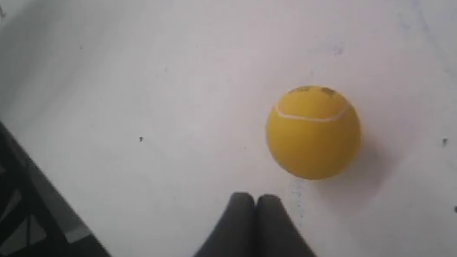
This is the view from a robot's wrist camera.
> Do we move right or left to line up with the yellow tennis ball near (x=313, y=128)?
Hmm, right.
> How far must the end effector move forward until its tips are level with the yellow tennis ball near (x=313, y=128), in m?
That'd be 0.119 m.
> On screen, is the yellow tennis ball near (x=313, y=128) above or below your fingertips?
In the 2D image, the yellow tennis ball near (x=313, y=128) is above the fingertips.
